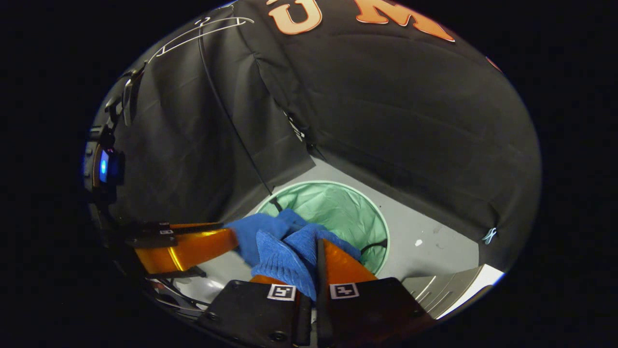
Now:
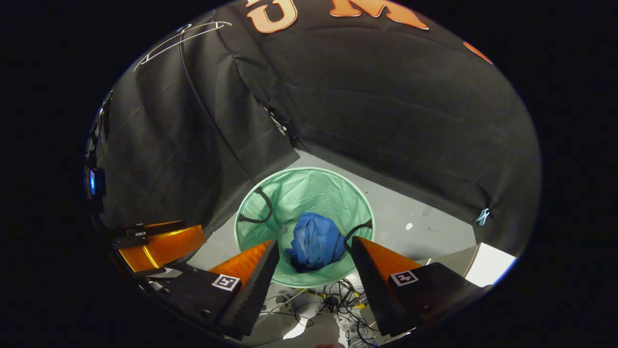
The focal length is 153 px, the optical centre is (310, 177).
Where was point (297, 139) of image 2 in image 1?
[314, 146]
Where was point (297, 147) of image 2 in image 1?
[313, 154]
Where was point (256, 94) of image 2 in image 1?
[276, 98]
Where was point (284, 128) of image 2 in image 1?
[302, 135]
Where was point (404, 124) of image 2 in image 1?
[425, 140]
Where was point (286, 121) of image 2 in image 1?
[304, 127]
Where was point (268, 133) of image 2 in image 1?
[285, 139]
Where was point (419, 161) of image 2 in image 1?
[435, 178]
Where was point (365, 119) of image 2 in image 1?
[386, 131]
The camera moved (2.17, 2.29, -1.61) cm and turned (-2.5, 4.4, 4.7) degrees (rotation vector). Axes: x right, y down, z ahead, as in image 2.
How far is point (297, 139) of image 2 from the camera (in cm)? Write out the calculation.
Match in image 1: (314, 146)
Lens distortion: too large to triangulate
Depth ≈ 120.7 cm
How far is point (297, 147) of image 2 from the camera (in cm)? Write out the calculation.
Match in image 1: (313, 154)
Lens distortion: small
Corrected for the turn = (313, 154) rotated by (2.5, -4.4, -4.7) degrees = (299, 147)
Parallax in x = 299 − 297 = 2 px, too small to triangulate
Depth ≈ 130.4 cm
